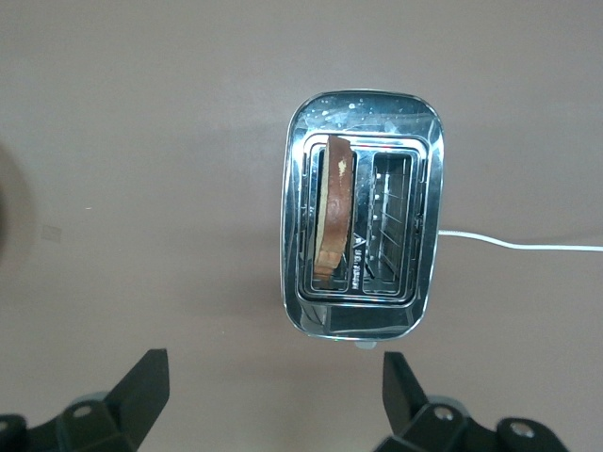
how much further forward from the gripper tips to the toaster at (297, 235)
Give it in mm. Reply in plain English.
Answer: 200 mm.
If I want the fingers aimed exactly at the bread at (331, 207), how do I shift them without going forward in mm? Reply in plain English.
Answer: 33 mm right and 61 mm up in the tool frame.
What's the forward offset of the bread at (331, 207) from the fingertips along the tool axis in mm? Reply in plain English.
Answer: Roughly 127 mm.
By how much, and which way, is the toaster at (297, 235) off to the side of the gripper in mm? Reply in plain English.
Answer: Around 6 mm right.
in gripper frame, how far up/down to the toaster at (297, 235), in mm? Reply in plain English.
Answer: In the tool frame, the vertical correction needed to align with the toaster at (297, 235) is 29 mm up.
